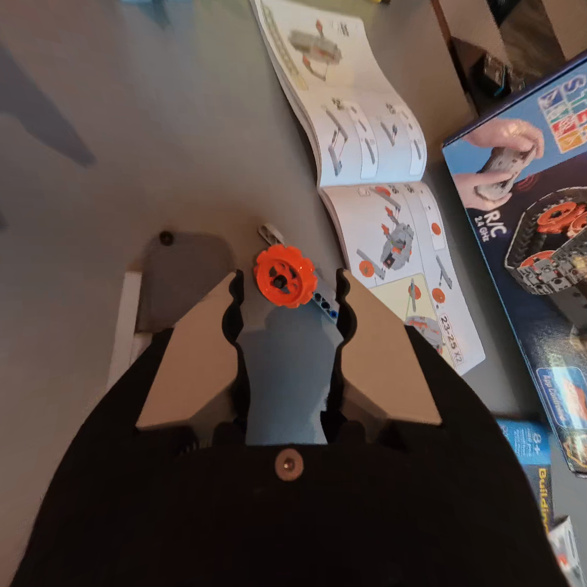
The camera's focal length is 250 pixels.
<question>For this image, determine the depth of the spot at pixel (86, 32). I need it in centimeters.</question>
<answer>~14.9 centimeters.</answer>
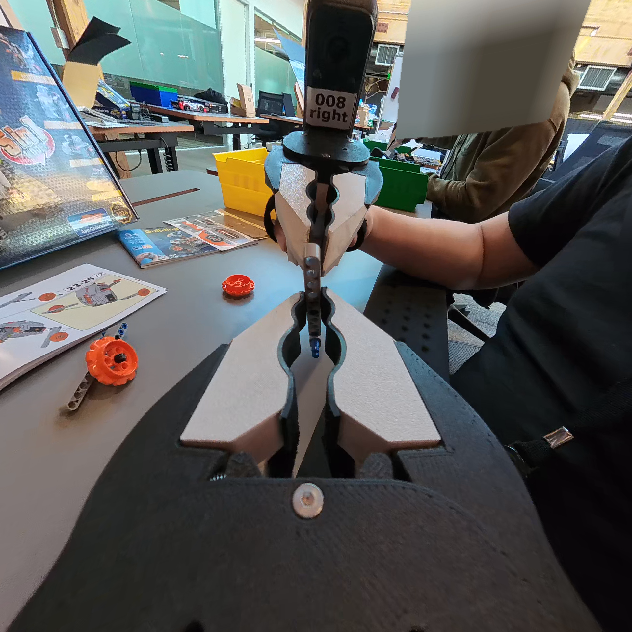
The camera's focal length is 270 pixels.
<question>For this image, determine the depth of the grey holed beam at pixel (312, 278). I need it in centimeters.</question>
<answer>~12.3 centimeters.</answer>
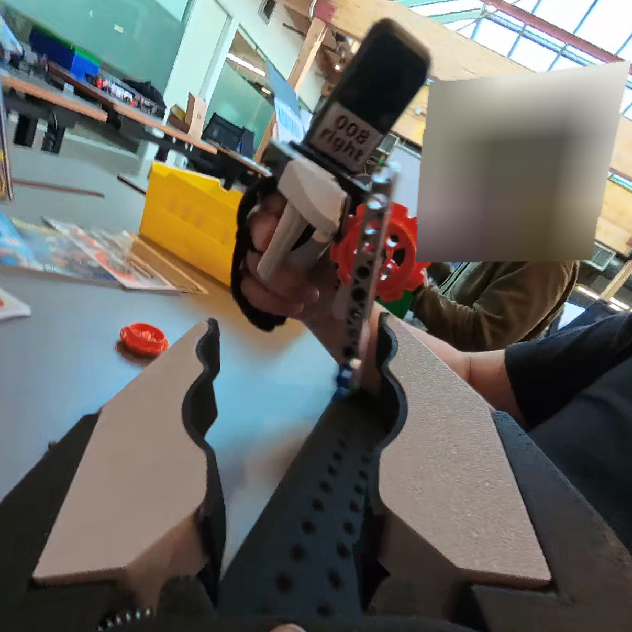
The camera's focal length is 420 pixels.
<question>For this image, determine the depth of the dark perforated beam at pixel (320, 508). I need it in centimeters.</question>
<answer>~24.7 centimeters.</answer>
